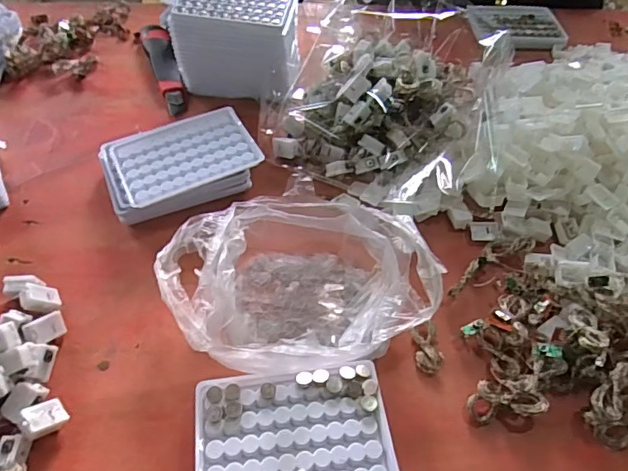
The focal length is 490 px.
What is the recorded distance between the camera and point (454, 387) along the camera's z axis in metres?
0.39

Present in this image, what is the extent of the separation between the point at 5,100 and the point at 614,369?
68.6cm

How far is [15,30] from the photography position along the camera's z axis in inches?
25.23

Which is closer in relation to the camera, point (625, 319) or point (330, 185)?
point (625, 319)

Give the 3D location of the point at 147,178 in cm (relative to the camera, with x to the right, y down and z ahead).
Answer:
(-15.6, -5.3, 46.8)

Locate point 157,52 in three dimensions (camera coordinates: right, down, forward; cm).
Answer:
(-20.0, -23.5, 63.7)

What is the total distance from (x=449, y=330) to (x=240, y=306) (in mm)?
180

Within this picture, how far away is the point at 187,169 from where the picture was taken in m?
0.47

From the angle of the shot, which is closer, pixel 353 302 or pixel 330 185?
pixel 353 302

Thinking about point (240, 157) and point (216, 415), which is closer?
point (216, 415)

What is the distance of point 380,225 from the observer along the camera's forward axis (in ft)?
1.43

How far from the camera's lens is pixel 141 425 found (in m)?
0.36

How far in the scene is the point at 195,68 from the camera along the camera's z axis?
580 millimetres

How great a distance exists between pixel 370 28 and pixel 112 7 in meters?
0.40

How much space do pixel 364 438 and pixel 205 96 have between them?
439mm

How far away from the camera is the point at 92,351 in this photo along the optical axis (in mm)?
398

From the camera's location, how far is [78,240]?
0.47m

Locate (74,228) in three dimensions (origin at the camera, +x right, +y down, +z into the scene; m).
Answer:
(-0.227, -0.007, 0.476)

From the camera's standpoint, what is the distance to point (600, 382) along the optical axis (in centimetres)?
36.9

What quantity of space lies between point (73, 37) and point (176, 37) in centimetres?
19.6

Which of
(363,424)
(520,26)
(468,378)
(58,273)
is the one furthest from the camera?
(520,26)

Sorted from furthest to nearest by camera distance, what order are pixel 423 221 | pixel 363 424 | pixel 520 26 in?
pixel 520 26
pixel 423 221
pixel 363 424

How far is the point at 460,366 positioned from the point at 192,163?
306 mm
